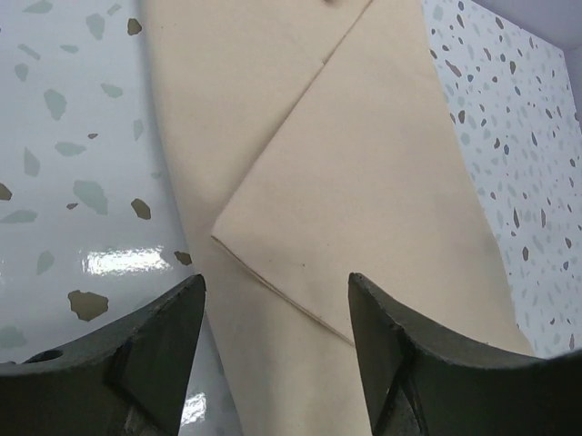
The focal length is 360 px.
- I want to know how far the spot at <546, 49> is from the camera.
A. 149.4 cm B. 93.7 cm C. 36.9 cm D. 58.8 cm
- D
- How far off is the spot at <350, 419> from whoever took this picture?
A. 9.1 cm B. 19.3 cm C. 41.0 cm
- B
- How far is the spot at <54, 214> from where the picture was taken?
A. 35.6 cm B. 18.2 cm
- B
